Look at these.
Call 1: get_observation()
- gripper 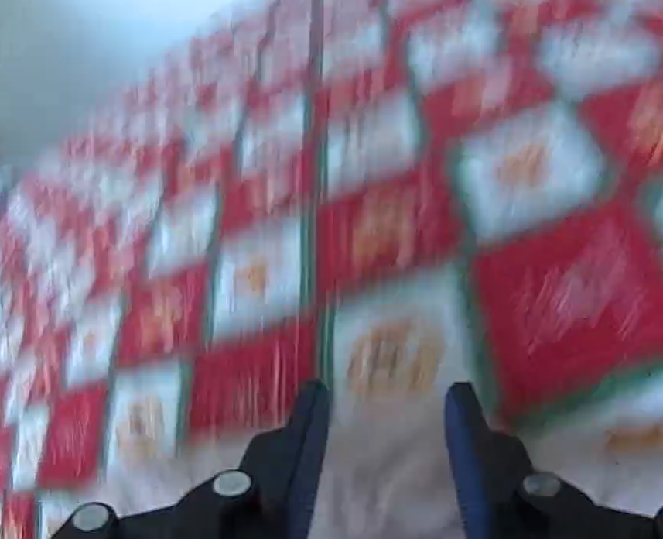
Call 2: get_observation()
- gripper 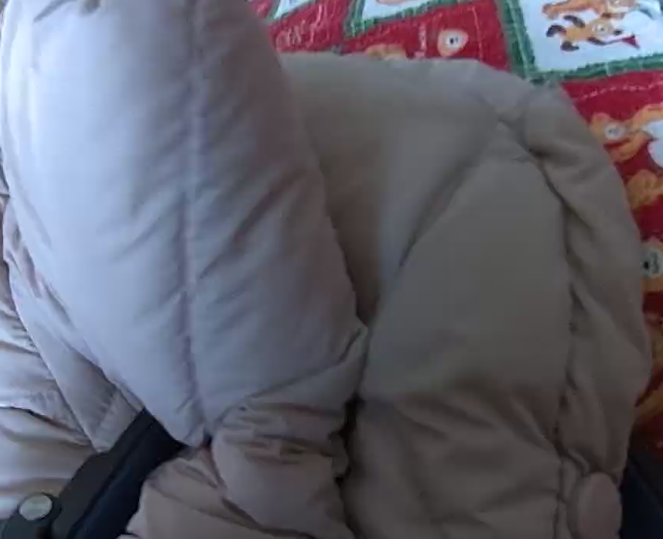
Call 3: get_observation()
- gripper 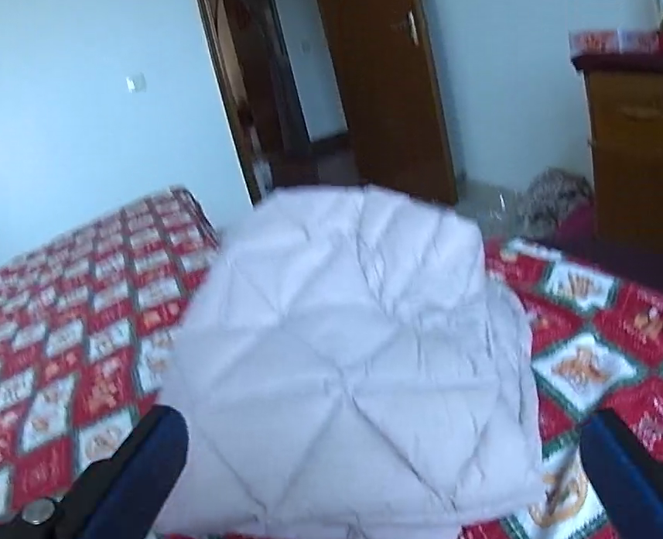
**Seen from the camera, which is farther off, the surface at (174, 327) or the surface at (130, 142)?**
surface at (130, 142)

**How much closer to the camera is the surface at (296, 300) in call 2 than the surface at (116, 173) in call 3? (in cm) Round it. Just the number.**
227

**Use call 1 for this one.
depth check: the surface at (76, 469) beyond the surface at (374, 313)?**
yes

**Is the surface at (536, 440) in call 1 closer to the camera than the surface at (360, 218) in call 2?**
no

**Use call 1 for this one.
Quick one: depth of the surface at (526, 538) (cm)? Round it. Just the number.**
6

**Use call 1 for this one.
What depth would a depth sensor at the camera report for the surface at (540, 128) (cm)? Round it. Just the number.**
26

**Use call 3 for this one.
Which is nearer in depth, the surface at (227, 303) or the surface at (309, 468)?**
surface at (309, 468)

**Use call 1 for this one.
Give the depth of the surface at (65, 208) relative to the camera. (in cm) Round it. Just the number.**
68

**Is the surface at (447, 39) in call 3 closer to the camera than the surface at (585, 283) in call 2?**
no

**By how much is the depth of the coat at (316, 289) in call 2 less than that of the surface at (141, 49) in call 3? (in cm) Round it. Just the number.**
212

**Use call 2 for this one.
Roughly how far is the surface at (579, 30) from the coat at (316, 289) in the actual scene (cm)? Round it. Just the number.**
14

